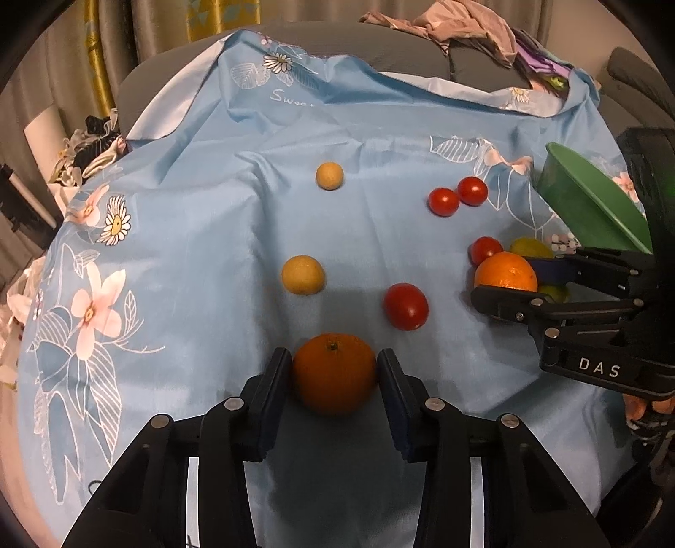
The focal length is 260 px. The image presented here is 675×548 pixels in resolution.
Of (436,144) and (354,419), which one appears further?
(436,144)

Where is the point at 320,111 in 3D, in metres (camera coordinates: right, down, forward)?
(-0.027, -0.295, 0.359)

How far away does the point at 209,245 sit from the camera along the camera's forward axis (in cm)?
17.4

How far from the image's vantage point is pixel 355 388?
0.105m

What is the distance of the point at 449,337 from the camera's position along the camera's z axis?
150 millimetres

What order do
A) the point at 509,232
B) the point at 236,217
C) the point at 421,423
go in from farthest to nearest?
1. the point at 509,232
2. the point at 236,217
3. the point at 421,423

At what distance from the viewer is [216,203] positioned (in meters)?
0.183

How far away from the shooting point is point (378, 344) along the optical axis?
0.487ft

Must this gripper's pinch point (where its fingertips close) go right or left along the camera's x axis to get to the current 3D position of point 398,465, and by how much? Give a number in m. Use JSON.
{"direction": "right", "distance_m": 0.032}

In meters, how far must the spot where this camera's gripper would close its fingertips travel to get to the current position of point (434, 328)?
0.067

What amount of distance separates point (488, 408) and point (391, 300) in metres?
0.089

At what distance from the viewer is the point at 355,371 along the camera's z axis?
0.352 ft

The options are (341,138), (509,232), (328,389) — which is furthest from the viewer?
(341,138)

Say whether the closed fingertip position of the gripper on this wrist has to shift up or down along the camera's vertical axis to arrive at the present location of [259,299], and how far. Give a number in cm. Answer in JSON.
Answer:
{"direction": "up", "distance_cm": 2.9}

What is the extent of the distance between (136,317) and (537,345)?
9.95 inches

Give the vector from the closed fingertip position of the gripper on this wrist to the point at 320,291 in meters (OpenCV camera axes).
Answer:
(-0.010, -0.033, 0.039)

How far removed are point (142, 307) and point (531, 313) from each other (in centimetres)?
25.2

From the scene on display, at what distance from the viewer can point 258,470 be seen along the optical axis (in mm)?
103

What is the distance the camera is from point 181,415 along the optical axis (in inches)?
4.61

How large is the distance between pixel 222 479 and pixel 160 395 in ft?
0.368

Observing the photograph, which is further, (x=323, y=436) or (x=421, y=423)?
(x=323, y=436)

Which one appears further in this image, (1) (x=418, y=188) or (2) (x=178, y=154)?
(2) (x=178, y=154)

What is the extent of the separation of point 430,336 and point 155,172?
0.349 metres

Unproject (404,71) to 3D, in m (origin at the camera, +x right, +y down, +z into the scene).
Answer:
(0.146, -0.464, 0.394)

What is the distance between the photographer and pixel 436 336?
151 millimetres

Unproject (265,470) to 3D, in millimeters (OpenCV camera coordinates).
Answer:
(-35, 90, 103)

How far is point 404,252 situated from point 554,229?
6.31 inches
